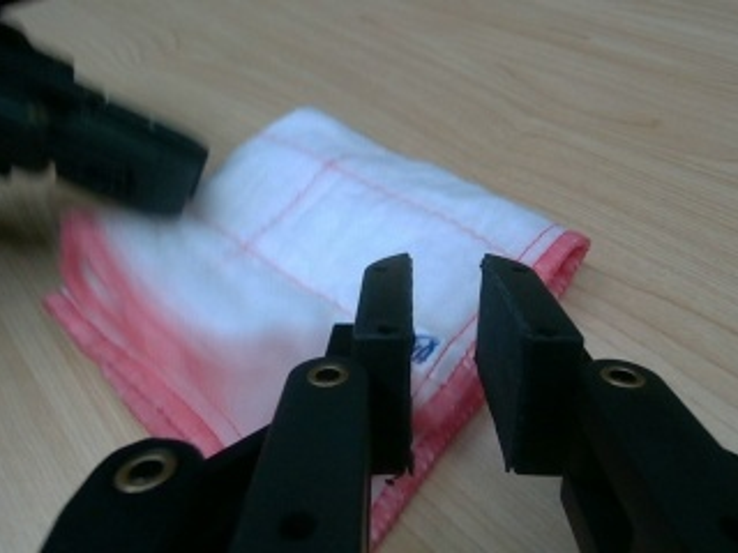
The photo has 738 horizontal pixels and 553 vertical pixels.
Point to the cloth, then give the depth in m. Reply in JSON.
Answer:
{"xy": [370, 231], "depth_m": 0.173}

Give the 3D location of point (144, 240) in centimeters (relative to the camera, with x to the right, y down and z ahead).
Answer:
(-8.2, -1.3, 18.7)

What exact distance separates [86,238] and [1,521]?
0.312 feet

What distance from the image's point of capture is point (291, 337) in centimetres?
15.0

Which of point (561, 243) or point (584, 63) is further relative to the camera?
point (584, 63)

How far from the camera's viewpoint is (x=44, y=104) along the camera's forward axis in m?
0.165

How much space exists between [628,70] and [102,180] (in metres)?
0.265

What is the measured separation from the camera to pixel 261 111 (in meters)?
0.283

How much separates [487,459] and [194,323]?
10.0 cm

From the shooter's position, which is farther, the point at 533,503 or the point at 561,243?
the point at 561,243

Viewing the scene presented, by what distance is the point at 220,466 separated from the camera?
66 millimetres

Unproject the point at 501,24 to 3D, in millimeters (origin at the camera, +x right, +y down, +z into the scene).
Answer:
(87, -165, 321)

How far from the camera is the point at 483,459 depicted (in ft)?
0.471

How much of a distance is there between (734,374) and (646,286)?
1.55 inches

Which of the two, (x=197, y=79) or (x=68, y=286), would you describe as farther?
(x=197, y=79)

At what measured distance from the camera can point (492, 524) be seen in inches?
5.22

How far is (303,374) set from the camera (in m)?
0.073

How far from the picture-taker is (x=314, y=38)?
0.338m
